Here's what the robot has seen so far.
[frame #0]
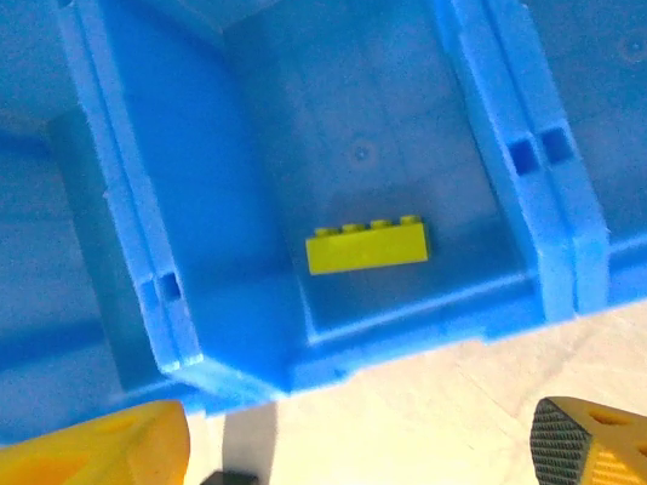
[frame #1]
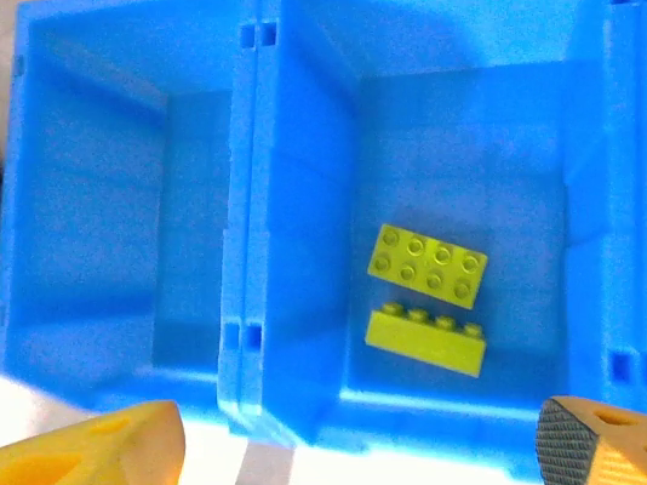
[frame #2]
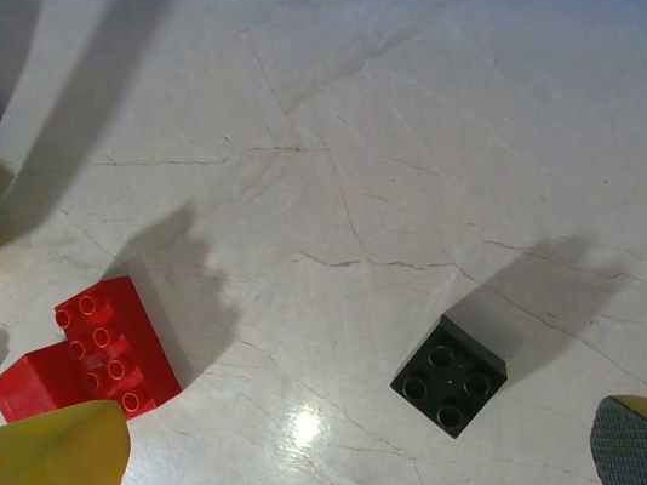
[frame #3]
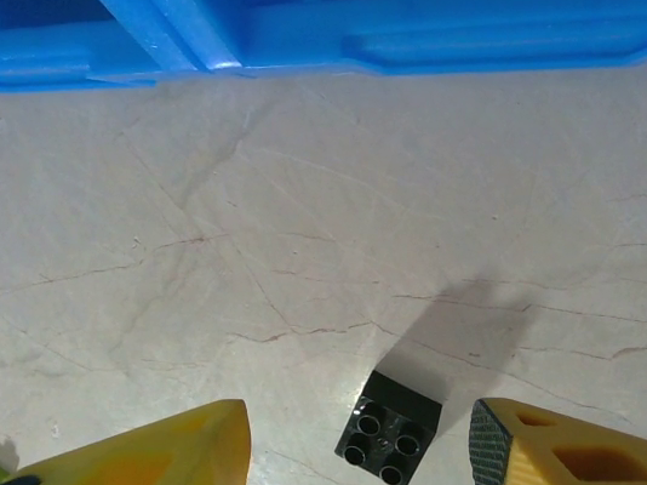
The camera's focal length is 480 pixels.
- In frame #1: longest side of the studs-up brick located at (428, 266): 6.4 cm.
